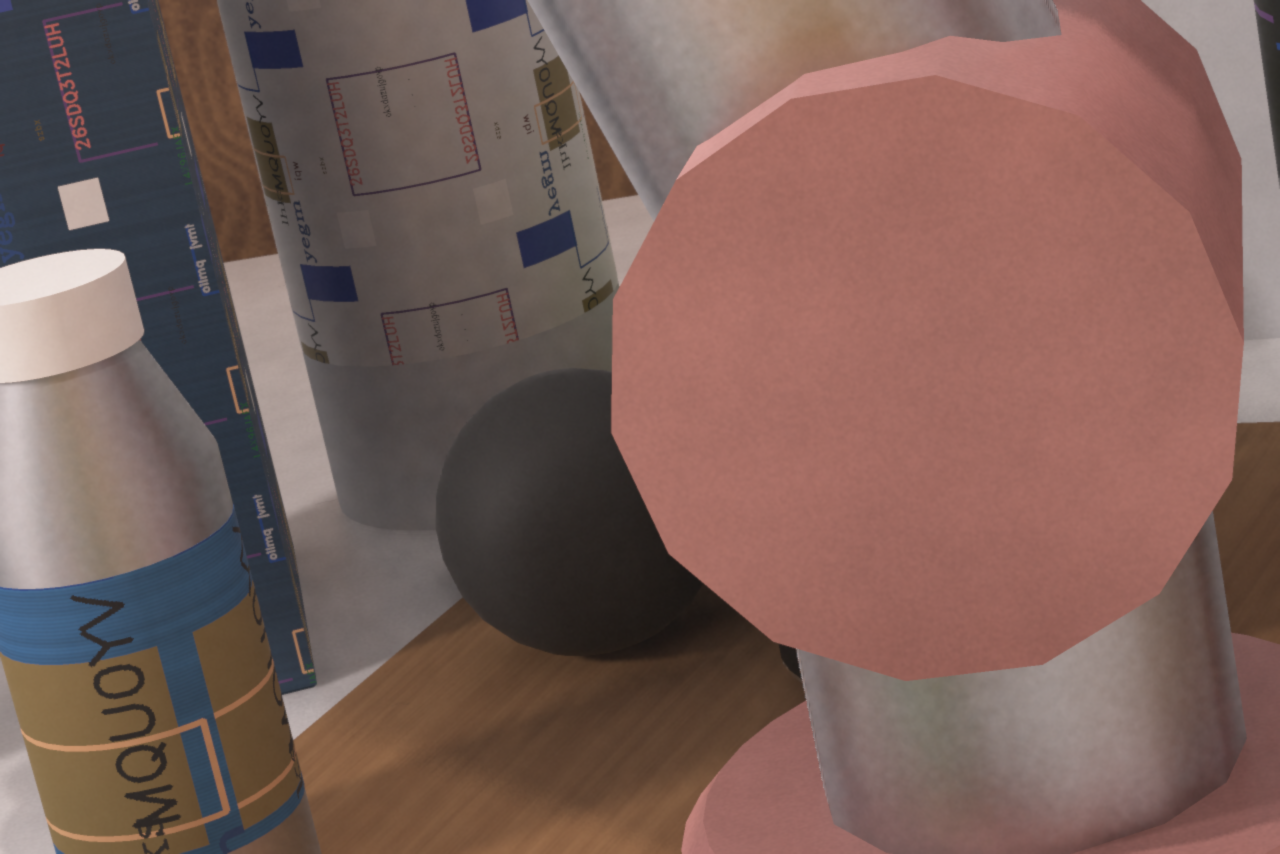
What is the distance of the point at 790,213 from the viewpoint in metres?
0.387

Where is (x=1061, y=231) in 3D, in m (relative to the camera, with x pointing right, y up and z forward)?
(0.051, 0.024, 0.381)

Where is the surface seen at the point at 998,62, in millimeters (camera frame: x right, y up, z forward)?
(45, 46, 390)

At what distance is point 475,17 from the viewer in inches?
26.77

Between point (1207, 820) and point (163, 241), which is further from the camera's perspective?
point (163, 241)

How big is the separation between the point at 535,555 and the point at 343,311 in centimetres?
13.0

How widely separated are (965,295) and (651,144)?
4.9 centimetres

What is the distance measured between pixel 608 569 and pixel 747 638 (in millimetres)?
38

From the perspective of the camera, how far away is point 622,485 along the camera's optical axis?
23.25 inches

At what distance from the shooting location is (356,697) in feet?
2.049

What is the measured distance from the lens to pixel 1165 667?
42.4 centimetres

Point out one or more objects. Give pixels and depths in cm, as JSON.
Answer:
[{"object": "ball", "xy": [555, 522], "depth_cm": 58.9}]

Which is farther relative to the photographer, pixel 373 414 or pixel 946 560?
pixel 373 414

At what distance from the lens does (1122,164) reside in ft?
1.237

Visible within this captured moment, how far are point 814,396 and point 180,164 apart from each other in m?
0.239

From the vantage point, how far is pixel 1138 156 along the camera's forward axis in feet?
1.251

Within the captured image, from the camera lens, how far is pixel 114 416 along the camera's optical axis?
1.674 ft

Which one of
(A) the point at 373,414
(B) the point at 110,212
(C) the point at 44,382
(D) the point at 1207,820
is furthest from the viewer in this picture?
(A) the point at 373,414
